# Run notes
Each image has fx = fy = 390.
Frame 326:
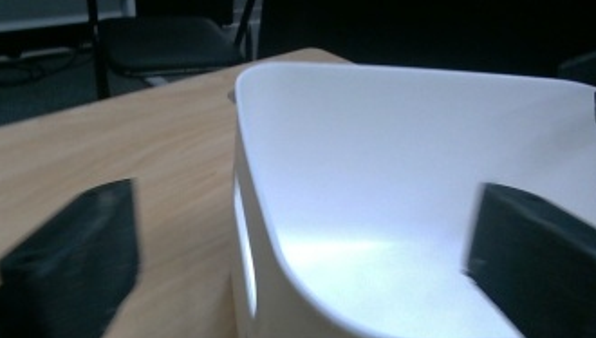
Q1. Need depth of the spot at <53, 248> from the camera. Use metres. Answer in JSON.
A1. {"result_m": 0.062}

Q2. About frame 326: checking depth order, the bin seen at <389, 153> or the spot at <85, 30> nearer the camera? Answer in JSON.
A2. {"result": "bin seen at <389, 153>"}

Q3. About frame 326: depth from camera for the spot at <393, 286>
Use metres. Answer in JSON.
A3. {"result_m": 0.290}

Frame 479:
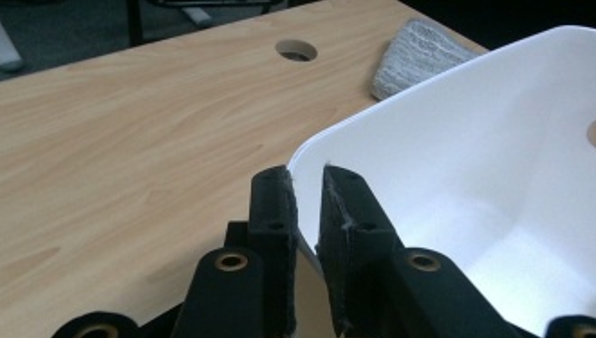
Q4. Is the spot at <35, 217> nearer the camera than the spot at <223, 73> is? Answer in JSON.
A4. {"result": true}

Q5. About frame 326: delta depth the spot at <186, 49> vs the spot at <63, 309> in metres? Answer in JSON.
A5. {"result_m": 1.026}

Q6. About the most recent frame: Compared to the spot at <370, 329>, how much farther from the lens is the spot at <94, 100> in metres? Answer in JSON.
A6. {"result_m": 0.263}

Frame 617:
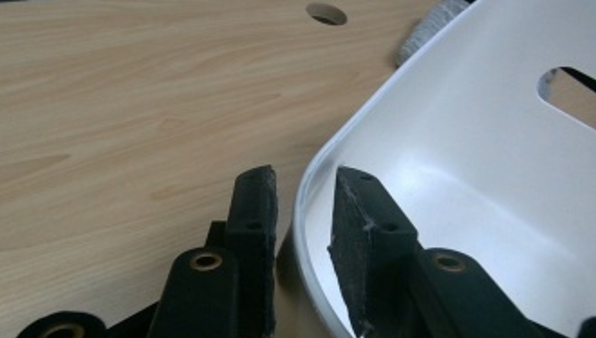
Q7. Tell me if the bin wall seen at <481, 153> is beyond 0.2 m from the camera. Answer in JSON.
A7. {"result": true}

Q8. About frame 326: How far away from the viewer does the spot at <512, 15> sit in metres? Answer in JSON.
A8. {"result_m": 0.847}

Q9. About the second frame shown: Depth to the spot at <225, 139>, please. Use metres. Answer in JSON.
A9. {"result_m": 0.339}

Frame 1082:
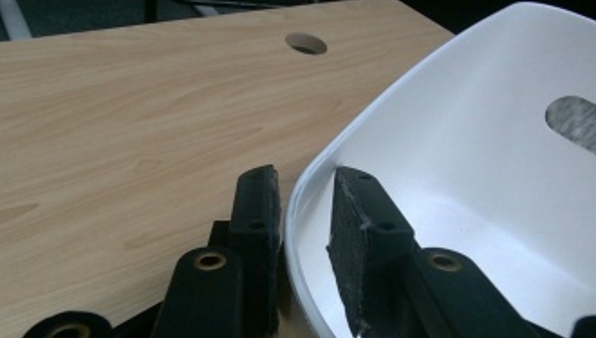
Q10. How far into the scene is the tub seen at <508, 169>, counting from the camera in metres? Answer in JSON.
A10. {"result_m": 0.263}

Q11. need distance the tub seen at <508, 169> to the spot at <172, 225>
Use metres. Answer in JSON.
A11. {"result_m": 0.218}

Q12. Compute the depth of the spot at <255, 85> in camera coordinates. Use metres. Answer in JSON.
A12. {"result_m": 0.375}

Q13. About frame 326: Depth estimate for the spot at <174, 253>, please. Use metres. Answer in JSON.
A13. {"result_m": 0.290}

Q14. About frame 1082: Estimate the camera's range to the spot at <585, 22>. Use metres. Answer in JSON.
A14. {"result_m": 0.217}

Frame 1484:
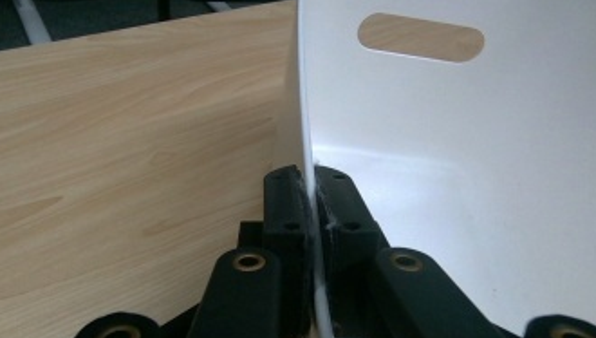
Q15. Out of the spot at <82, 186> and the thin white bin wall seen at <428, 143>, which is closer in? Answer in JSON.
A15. {"result": "spot at <82, 186>"}

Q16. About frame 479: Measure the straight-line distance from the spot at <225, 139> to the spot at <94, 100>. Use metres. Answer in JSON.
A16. {"result_m": 0.125}

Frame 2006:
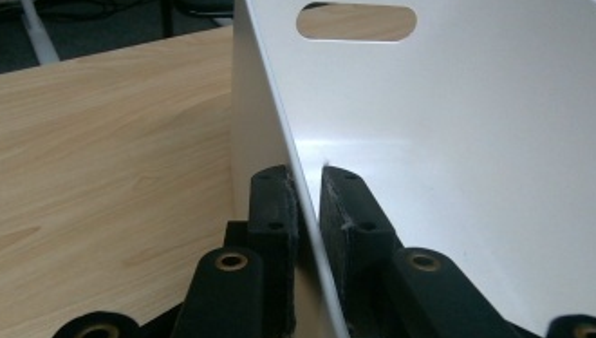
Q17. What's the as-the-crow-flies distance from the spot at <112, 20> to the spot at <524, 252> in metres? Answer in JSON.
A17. {"result_m": 1.858}

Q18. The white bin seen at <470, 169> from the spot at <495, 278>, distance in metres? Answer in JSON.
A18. {"result_m": 0.080}

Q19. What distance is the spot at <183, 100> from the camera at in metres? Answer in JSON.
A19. {"result_m": 0.353}

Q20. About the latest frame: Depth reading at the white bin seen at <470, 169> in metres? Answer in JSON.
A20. {"result_m": 0.292}

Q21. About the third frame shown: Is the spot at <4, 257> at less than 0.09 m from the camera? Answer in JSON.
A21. {"result": false}

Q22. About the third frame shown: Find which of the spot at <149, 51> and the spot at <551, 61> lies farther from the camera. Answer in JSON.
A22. {"result": "spot at <149, 51>"}

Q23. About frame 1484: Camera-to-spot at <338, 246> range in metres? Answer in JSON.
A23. {"result_m": 0.079}

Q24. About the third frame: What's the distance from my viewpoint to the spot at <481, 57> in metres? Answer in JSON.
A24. {"result_m": 0.256}

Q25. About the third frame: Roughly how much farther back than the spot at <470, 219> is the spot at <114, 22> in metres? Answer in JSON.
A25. {"result_m": 0.069}

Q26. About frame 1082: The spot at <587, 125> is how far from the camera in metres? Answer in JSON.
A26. {"result_m": 0.237}

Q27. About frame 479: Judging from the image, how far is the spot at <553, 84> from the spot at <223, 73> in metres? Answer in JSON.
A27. {"result_m": 0.285}

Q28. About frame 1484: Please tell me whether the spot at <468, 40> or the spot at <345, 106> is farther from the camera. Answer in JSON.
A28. {"result": "spot at <468, 40>"}

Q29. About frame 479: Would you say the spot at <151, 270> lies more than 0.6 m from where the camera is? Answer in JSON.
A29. {"result": false}

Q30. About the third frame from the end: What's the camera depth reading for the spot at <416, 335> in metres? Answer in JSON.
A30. {"result_m": 0.069}

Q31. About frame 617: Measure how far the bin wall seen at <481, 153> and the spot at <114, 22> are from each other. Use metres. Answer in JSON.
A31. {"result_m": 0.330}

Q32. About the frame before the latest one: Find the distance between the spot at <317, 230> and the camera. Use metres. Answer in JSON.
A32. {"result_m": 0.087}

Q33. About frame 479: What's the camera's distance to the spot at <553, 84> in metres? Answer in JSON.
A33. {"result_m": 0.267}

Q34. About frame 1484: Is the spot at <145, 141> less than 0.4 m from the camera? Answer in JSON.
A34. {"result": true}

